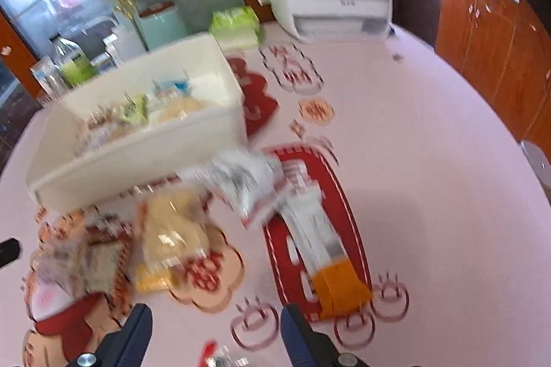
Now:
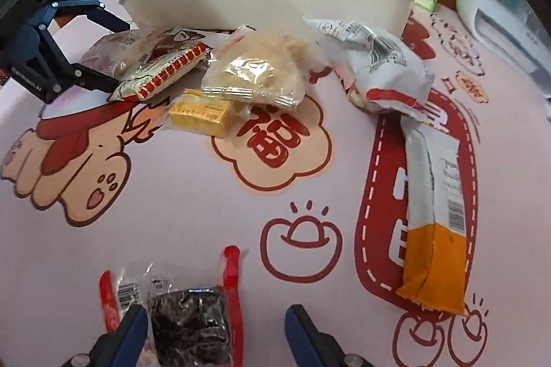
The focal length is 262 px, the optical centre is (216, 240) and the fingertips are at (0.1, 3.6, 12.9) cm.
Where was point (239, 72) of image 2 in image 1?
[163, 248]
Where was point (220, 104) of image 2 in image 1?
[164, 272]
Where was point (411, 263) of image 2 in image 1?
[321, 295]
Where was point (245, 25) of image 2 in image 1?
[138, 186]
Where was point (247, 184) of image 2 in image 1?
[206, 311]
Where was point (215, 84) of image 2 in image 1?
[153, 260]
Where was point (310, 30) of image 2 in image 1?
[187, 182]
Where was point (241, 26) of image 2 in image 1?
[135, 188]
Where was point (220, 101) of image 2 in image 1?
[163, 270]
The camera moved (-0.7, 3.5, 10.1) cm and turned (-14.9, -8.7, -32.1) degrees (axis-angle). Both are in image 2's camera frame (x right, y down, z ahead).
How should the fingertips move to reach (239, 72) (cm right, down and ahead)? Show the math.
In image 1: (163, 248)
Lens distortion: too large to triangulate
Depth ≈ 14.0 cm
Right of the camera ≈ 1.4 cm
Down from the camera ≈ -10.5 cm
Offset = (right, down, depth) - fingertips = (1.4, -10.5, 14.0) - (0.1, 3.6, 12.9) = (1.3, -14.1, 1.1) cm
Between the fingers? no
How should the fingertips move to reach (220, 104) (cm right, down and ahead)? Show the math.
In image 1: (164, 272)
Lens distortion: too large to triangulate
Depth ≈ 15.3 cm
Right of the camera ≈ 0.3 cm
Down from the camera ≈ -8.8 cm
Offset = (right, down, depth) - fingertips = (0.3, -8.8, 15.3) - (0.1, 3.6, 12.9) = (0.2, -12.4, 2.4) cm
Between the fingers? no
